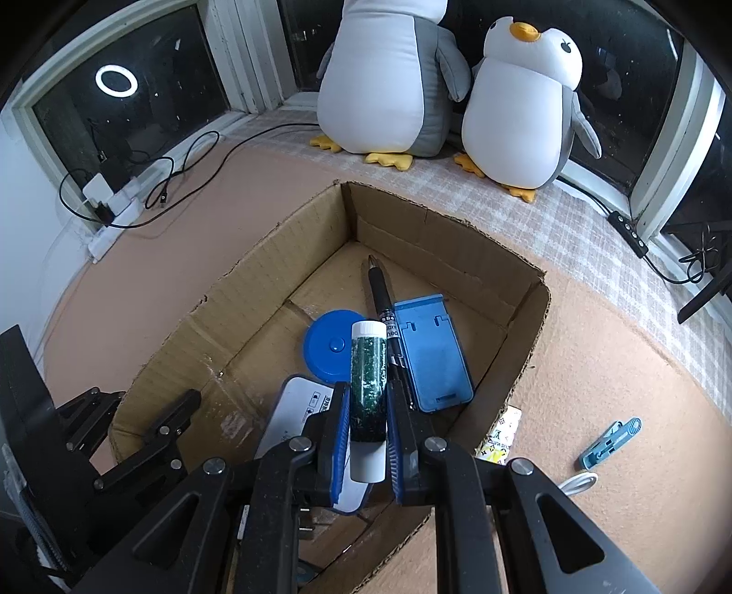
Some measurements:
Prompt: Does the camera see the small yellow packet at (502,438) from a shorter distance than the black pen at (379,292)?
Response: yes

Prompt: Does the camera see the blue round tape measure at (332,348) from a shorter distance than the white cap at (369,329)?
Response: no

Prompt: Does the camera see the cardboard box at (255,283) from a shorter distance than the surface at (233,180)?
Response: yes

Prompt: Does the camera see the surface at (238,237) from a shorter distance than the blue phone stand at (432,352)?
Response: no

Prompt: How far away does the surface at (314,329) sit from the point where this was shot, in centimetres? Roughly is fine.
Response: 19 cm

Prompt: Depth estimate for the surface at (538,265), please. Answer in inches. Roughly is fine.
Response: 9 in

